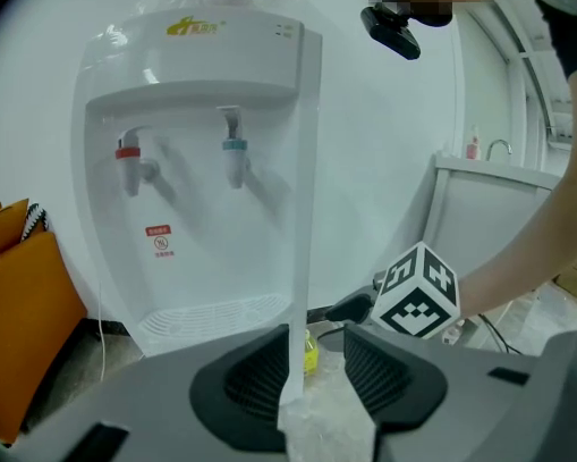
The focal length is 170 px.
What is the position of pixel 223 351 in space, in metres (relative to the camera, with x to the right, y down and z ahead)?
(-0.035, 0.061, 0.075)

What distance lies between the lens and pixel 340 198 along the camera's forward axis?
548 millimetres

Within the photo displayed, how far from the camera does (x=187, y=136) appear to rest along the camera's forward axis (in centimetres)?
17.6

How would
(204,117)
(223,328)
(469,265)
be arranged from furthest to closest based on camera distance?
(469,265), (223,328), (204,117)

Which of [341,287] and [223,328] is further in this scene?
[341,287]

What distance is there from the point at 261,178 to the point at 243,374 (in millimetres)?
200

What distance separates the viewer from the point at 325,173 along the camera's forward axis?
1.679 feet

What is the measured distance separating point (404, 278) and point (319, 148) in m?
0.455

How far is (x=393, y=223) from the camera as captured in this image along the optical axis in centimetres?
62.0

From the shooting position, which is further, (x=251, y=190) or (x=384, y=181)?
(x=384, y=181)

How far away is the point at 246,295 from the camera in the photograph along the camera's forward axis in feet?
0.855

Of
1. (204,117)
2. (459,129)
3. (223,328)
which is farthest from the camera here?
(459,129)

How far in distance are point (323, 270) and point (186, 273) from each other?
19.81 inches

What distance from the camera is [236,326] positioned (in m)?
0.213

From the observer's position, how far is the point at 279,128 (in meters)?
0.189

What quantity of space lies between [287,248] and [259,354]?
16.5 cm

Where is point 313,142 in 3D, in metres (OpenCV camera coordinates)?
(0.027, -0.106, 0.191)

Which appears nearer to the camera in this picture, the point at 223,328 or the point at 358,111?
the point at 223,328

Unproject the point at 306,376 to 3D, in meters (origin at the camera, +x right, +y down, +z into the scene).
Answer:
(0.047, 0.503, 0.478)

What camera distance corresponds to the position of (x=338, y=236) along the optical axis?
0.596 meters

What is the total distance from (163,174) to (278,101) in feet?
0.511

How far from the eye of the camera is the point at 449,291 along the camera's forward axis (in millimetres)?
115

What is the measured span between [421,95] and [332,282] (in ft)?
2.797
